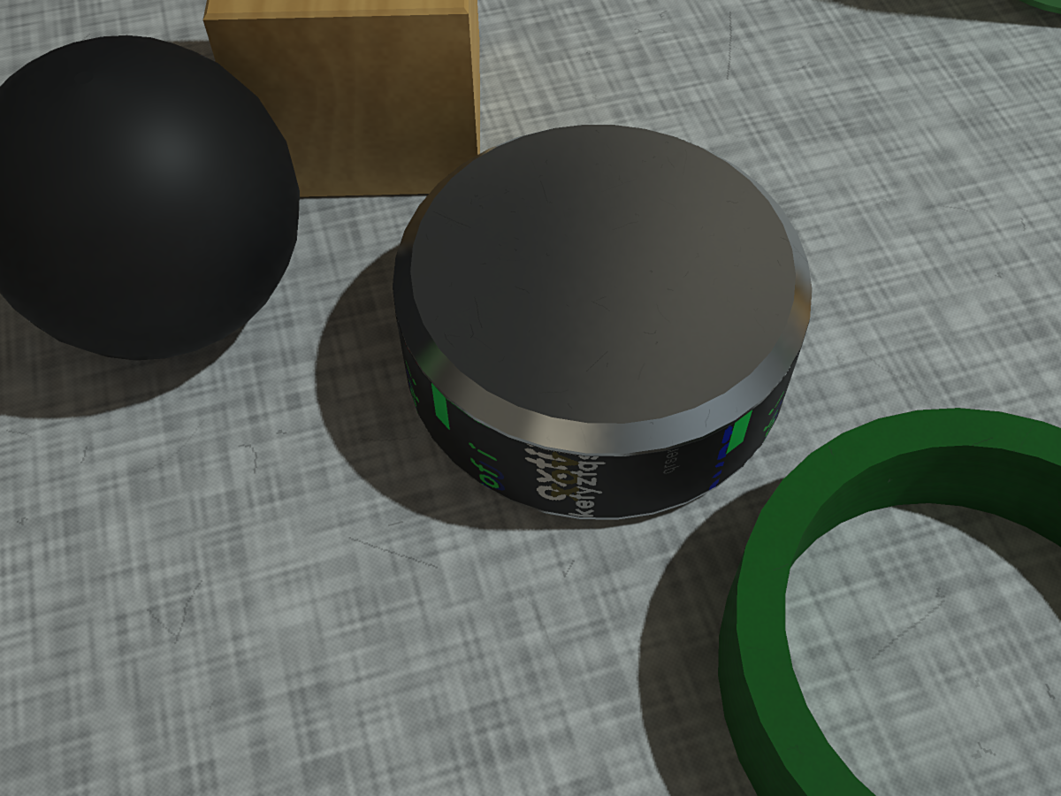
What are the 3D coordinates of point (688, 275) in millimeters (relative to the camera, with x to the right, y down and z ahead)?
(31, -24, 221)

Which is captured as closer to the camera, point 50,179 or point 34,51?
point 50,179

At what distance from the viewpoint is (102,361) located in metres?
0.25

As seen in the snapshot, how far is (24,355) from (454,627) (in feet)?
0.40

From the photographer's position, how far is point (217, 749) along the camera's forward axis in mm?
206

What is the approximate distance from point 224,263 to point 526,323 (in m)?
0.06

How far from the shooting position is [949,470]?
0.22 metres

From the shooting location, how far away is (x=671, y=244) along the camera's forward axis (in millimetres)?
225

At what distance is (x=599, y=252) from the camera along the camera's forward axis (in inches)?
8.83

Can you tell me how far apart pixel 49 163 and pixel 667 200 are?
4.72 inches

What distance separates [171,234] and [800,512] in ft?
0.42

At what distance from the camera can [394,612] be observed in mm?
220

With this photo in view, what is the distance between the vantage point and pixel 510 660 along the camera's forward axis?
215 millimetres

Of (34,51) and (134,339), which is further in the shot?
(34,51)

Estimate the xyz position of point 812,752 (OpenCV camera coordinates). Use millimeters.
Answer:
(46, 58, 181)

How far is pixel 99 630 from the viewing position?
219 millimetres

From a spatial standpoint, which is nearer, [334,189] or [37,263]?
[37,263]
